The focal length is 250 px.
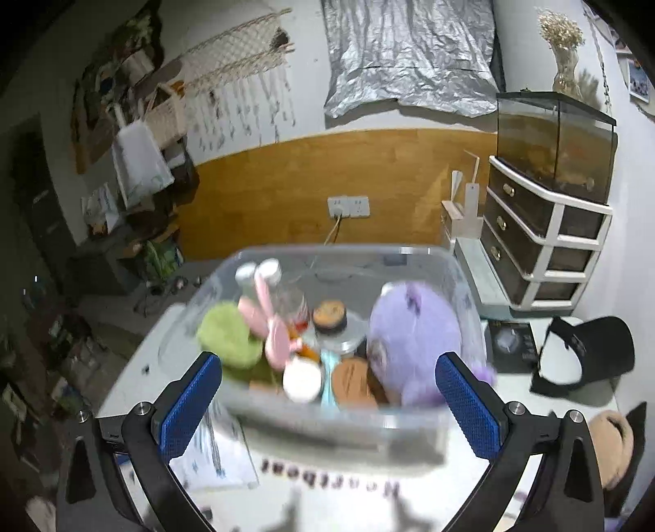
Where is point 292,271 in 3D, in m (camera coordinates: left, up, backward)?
(0.064, 0.017, -0.427)

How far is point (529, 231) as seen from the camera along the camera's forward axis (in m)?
0.39

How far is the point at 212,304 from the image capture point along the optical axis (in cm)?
36.9

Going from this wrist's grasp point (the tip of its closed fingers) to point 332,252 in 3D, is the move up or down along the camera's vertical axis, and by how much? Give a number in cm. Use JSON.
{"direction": "up", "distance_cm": 8.2}

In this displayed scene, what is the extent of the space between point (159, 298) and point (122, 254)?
1.261 ft

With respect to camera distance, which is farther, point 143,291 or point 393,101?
point 143,291

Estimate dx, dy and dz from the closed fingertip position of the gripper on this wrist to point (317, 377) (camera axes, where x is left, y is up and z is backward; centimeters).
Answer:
(1.6, -7.9, -15.7)

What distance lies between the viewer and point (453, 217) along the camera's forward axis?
743 mm

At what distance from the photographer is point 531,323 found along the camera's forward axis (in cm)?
43.7

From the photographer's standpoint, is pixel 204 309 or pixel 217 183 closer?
pixel 204 309

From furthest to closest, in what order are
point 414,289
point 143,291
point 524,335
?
point 143,291
point 524,335
point 414,289

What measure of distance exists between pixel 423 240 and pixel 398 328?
2.840ft

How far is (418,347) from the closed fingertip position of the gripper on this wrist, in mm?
117

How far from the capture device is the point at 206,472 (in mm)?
290

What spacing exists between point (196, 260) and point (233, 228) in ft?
1.30

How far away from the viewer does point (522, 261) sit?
44.1 cm

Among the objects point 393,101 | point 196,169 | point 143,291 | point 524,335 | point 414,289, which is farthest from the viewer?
point 143,291

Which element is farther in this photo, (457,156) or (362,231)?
(362,231)

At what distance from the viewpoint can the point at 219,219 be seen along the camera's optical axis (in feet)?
3.82

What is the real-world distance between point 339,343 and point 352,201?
737 mm

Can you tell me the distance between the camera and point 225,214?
3.749 feet

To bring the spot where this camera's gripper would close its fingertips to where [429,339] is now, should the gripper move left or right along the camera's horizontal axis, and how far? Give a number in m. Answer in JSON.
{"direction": "right", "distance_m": 0.089}

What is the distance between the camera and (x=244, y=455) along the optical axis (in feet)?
1.05

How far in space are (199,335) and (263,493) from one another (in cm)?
26.5

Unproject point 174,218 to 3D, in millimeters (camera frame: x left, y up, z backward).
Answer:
(882, 355, -1205)

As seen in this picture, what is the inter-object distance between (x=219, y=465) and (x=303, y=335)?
27.1cm

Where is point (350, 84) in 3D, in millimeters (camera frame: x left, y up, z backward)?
(-73, 722, -716)
